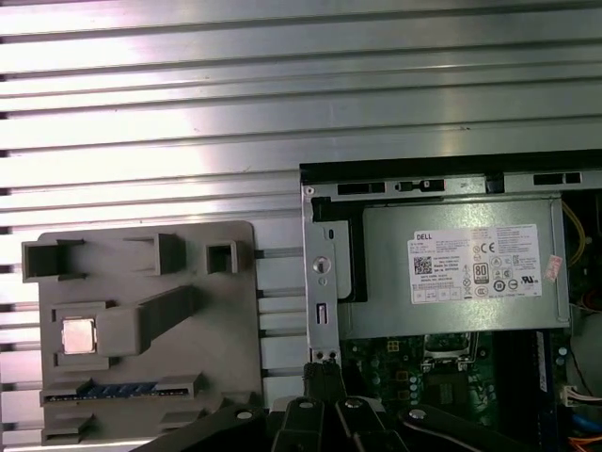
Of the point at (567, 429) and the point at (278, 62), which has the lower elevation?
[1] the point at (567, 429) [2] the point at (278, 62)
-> [2]
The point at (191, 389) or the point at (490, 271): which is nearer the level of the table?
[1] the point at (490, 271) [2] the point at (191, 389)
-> [2]
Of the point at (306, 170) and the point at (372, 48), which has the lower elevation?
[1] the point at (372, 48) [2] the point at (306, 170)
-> [1]
